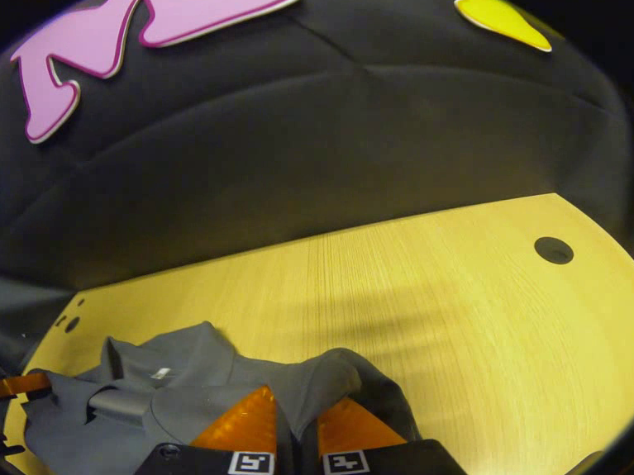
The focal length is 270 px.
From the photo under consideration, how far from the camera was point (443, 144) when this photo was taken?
259 mm

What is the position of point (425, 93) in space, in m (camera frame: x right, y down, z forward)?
(0.111, -0.165, 0.212)

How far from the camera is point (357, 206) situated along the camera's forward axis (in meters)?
0.327

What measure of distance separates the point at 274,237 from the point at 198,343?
0.610 feet

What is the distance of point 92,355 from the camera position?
0.264 m

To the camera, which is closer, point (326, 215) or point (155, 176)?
point (155, 176)

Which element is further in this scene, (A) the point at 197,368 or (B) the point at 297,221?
(B) the point at 297,221

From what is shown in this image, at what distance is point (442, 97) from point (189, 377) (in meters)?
0.401

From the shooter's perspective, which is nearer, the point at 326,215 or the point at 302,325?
the point at 302,325

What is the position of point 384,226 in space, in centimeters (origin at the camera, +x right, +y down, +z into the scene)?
(9.0, -1.7, 34.4)

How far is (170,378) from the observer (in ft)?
0.661

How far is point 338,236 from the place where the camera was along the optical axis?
1.154 feet

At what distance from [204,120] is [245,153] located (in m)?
0.059

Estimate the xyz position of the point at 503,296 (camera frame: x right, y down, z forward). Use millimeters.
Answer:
(176, 54, 197)

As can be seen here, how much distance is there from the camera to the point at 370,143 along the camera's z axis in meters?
0.258

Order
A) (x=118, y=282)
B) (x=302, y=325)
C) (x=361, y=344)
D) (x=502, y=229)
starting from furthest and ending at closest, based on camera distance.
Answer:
(x=118, y=282) → (x=502, y=229) → (x=302, y=325) → (x=361, y=344)

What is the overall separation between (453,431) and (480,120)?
330 millimetres

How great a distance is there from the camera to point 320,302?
0.259 metres

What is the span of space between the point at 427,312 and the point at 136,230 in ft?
1.242

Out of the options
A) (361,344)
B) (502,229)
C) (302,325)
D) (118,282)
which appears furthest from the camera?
(118,282)

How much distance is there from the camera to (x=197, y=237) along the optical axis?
0.342 metres

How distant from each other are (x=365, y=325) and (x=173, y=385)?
19.5 cm

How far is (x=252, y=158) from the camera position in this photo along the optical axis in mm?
259
